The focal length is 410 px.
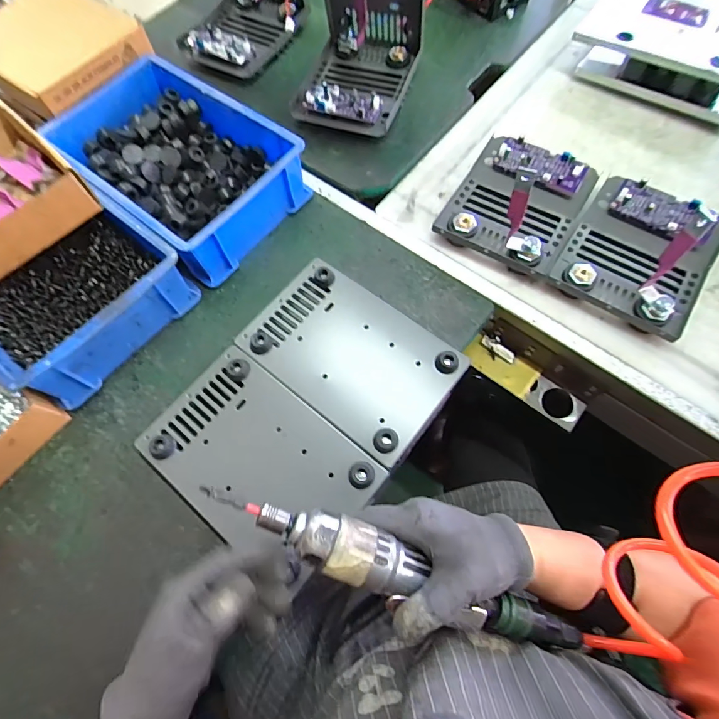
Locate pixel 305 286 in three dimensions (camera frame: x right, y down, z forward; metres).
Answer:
(-0.066, -0.089, 0.496)

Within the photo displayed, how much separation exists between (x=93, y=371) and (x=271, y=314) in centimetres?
20.3

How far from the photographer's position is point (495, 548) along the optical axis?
11.65 inches

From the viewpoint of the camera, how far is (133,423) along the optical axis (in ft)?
1.490

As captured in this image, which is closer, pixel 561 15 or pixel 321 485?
pixel 321 485

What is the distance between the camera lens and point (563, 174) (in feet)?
1.769

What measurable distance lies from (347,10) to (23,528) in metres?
0.818

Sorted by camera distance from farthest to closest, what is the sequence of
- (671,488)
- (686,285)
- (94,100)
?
1. (94,100)
2. (686,285)
3. (671,488)

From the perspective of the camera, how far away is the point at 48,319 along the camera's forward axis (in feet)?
1.514

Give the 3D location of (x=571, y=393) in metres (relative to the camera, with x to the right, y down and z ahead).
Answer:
(0.273, 0.043, 0.526)

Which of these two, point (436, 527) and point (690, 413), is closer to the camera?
point (436, 527)

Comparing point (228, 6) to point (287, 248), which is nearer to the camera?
point (287, 248)

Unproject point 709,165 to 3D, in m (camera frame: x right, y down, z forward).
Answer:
(0.501, -0.277, 0.583)

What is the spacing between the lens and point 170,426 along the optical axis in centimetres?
43.6

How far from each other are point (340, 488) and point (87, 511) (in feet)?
0.875

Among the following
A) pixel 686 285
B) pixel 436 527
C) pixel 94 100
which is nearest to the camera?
pixel 436 527

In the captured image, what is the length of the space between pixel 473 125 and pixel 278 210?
0.336 metres

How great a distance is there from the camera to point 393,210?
0.565 metres

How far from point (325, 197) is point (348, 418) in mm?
322

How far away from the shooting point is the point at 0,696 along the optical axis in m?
0.369

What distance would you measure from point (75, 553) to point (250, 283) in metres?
0.345

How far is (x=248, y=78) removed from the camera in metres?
0.661

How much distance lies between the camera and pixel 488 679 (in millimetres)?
279
